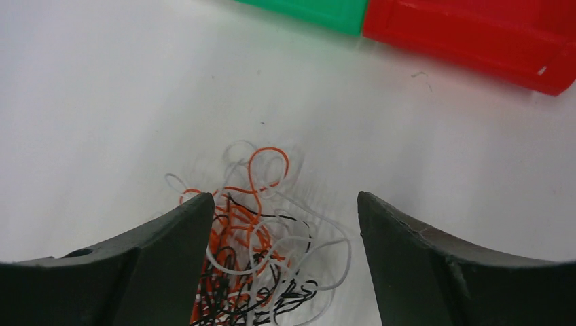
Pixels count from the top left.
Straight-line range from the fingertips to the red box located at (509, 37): 15.2 cm.
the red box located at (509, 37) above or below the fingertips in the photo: Above.
